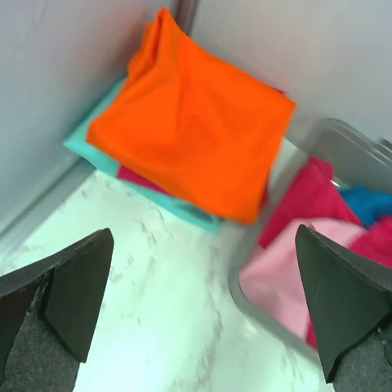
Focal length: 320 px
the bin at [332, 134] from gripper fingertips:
38 centimeters
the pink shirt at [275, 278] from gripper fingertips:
23 centimeters
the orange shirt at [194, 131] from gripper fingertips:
26 centimeters
